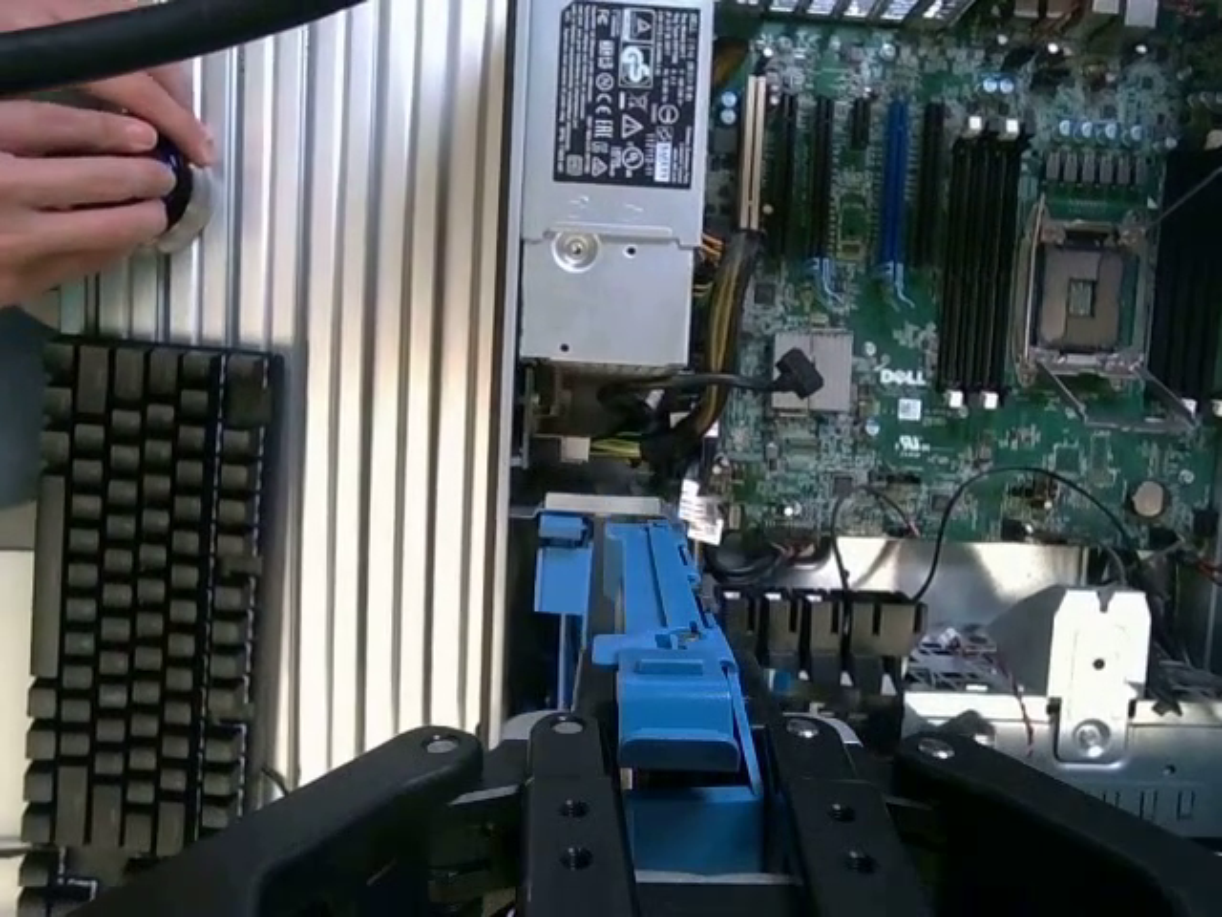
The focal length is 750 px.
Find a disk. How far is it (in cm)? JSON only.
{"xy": [671, 711], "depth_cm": 11.2}
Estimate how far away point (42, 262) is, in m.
0.334
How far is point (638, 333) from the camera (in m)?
0.277
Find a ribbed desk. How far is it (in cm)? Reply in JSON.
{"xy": [382, 383], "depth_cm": 44.4}
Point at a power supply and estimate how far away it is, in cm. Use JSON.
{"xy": [611, 172], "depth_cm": 27.1}
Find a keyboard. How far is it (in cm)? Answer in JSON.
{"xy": [136, 574], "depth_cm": 41.7}
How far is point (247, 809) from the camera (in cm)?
43.9
